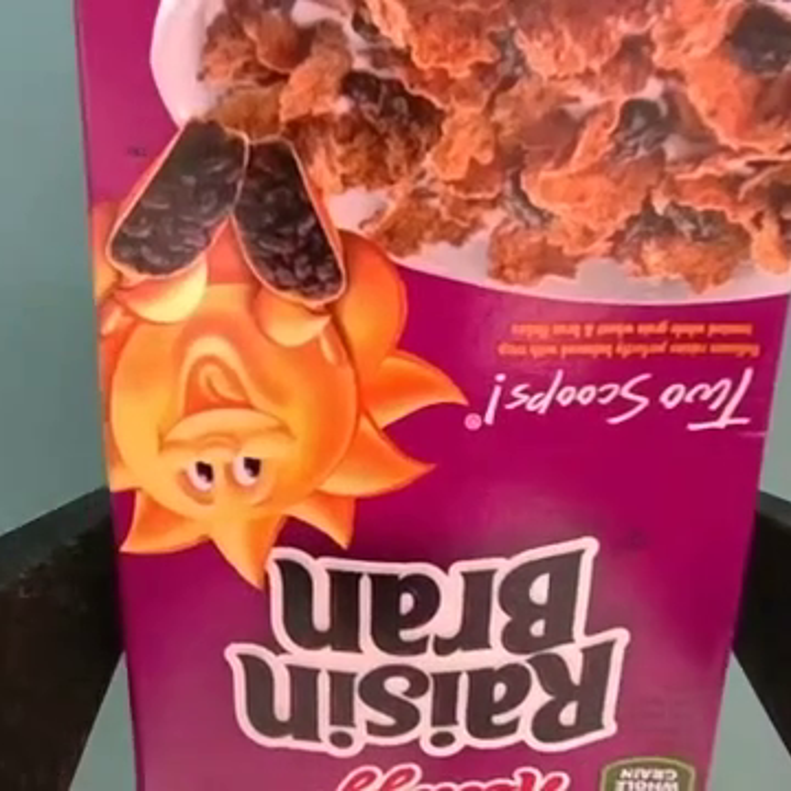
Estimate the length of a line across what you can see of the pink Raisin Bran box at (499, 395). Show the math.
True size ≈ 6.7 cm
Endpoints: (104, 395), (770, 395)
Size in the image = 770 - 104 = 666 px
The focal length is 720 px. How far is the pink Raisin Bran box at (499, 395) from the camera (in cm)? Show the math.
Depth = focal length × true size / size in the image = 720 × 6.7 / 666 = 7.2 cm
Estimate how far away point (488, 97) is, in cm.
6.4
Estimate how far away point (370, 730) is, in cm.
8.0
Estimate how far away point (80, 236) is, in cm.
11.1
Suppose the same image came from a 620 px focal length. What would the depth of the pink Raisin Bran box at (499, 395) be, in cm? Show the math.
Depth = focal length × true size / size in the image = 620 × 6.7 / 666 = 6.2 cm
